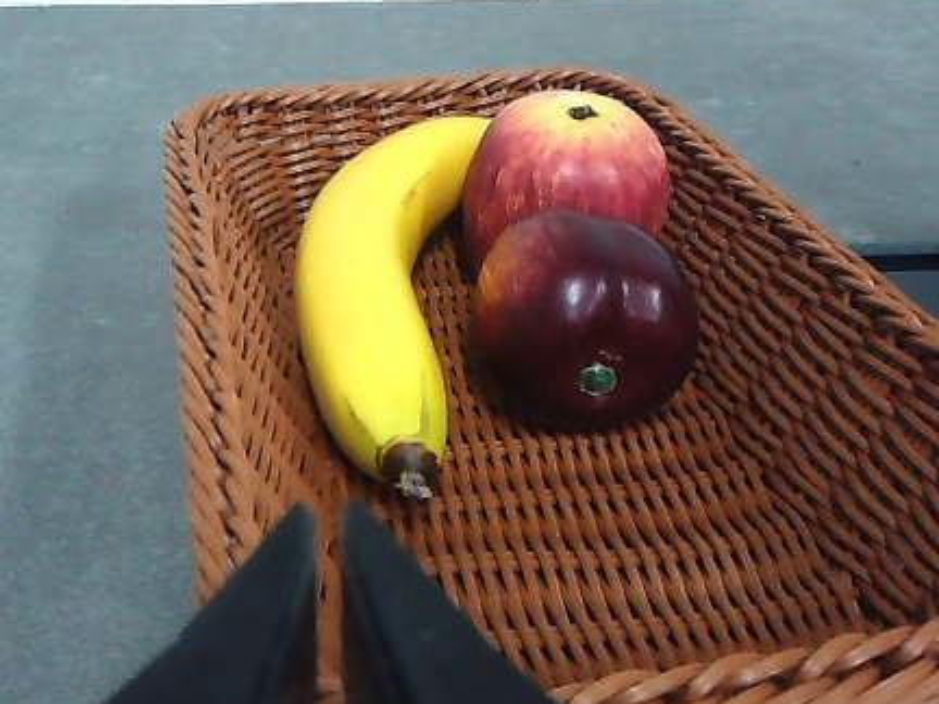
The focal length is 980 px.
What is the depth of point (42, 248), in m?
0.406
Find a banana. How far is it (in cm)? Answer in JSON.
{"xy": [368, 296], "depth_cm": 29.1}
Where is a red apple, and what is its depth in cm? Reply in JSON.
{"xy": [564, 164], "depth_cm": 31.6}
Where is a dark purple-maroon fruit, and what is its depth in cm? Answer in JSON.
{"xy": [585, 318], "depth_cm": 26.9}
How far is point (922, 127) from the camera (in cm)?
51.1
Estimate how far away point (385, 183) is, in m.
0.343
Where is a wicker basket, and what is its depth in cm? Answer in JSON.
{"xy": [792, 426], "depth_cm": 27.8}
